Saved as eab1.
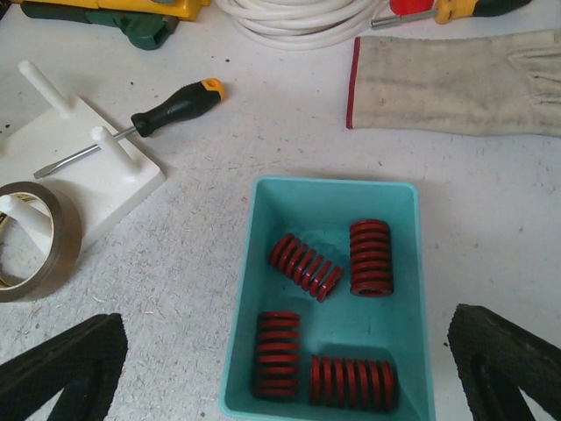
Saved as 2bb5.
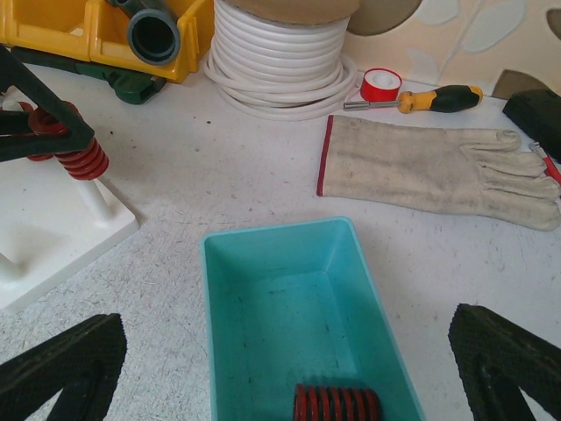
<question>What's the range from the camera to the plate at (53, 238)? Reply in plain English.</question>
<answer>In camera coordinates, the plate at (53, 238) has a depth of 28.7 cm.</answer>
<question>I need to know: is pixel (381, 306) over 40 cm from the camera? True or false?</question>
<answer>false</answer>
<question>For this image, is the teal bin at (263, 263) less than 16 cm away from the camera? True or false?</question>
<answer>false</answer>
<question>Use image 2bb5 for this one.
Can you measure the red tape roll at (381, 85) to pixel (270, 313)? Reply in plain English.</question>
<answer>Measured point to point, the red tape roll at (381, 85) and pixel (270, 313) are 32.6 cm apart.</answer>
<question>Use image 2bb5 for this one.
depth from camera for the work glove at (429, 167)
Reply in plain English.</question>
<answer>Looking through the camera, the work glove at (429, 167) is about 35.5 cm away.</answer>
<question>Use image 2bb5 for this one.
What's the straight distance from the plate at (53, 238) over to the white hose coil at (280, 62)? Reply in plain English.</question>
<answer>The real-world distance between the plate at (53, 238) and the white hose coil at (280, 62) is approximately 28.2 cm.</answer>
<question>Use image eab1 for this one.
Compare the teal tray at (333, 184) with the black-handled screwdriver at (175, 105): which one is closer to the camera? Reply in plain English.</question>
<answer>From the camera's viewpoint, the closer of the teal tray at (333, 184) and the black-handled screwdriver at (175, 105) is the teal tray.</answer>
